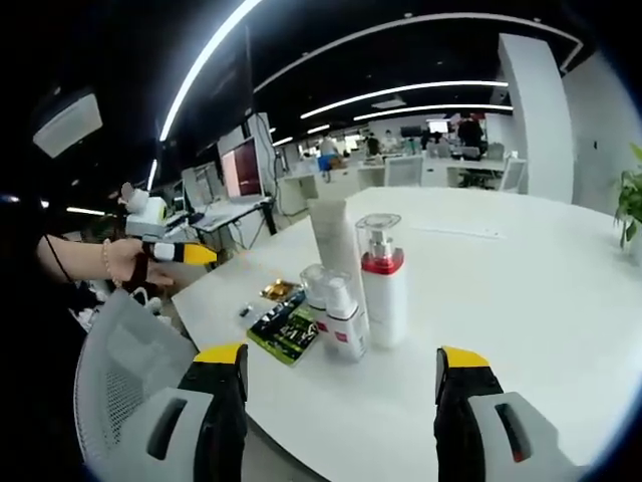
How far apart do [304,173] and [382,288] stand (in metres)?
3.340

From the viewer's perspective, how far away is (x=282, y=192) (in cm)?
361.2

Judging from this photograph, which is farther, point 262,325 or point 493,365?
point 262,325

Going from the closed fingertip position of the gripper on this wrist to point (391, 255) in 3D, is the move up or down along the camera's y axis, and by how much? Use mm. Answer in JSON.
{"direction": "up", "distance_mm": 49}

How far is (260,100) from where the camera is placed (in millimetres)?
3622

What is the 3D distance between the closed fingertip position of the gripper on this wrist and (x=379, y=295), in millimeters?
87

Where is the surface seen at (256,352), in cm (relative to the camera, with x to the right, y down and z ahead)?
(-11.6, 15.6, 27.4)

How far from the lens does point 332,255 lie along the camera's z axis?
0.233m

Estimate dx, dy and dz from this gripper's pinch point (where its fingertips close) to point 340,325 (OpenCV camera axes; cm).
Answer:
(-0.4, 2.4, 8.2)

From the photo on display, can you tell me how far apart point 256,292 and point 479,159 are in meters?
3.486

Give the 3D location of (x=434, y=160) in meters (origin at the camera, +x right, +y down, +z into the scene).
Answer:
(1.449, -1.274, 2.575)

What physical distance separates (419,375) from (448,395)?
170mm

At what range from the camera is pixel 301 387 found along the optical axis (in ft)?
0.703

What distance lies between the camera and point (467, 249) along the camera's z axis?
1.357 feet

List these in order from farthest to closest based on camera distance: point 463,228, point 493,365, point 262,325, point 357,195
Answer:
point 357,195, point 463,228, point 262,325, point 493,365

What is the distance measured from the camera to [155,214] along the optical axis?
0.238 m

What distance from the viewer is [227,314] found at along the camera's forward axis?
14.64 inches

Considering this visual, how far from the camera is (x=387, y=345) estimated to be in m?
0.242

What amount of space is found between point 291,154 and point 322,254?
551.8cm

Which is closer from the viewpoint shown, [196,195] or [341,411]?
[341,411]

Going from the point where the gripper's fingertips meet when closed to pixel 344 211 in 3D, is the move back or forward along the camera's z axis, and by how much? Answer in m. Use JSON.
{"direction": "forward", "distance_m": 0.078}

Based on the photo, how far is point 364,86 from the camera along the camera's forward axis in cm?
359.7

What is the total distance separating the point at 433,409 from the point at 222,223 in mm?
703

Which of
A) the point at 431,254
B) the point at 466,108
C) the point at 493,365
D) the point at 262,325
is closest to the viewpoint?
the point at 493,365

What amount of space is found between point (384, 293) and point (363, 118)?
5.916m

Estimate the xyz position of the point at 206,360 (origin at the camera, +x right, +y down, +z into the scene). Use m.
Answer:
(-0.060, 0.052, 0.075)

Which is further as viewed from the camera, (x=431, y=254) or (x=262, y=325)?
(x=431, y=254)
